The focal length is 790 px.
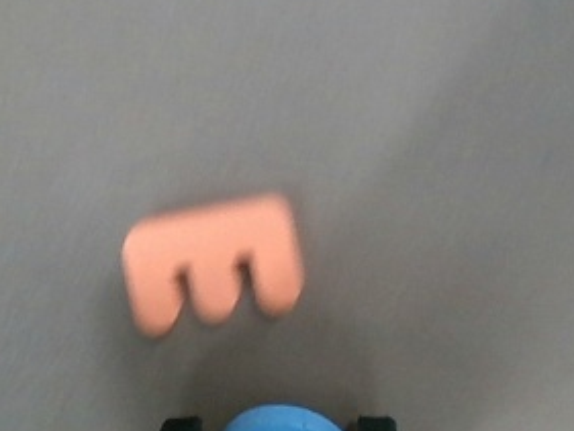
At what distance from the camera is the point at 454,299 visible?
160 millimetres

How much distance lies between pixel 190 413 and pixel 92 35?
7.7 centimetres

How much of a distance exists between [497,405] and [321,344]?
39 millimetres

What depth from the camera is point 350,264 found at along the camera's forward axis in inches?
6.24

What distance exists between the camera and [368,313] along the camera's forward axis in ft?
0.525

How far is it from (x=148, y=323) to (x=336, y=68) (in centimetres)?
6.1

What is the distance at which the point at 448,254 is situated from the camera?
15.8 cm

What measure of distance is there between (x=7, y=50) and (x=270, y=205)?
5.9 cm

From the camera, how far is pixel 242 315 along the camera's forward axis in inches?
6.31

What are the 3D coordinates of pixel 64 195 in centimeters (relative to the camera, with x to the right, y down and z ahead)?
(-4.3, -0.4, 15.7)

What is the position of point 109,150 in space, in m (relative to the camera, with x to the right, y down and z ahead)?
(-0.034, -0.013, 0.155)

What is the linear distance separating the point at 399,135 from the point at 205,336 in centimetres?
5.6

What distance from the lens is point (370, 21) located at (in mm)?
151

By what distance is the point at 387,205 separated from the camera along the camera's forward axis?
0.157 meters

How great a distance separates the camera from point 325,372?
6.38 inches

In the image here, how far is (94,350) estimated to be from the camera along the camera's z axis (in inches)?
6.36

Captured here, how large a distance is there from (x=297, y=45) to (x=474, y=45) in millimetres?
35

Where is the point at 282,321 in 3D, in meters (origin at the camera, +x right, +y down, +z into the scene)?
(-0.001, 0.021, 0.160)
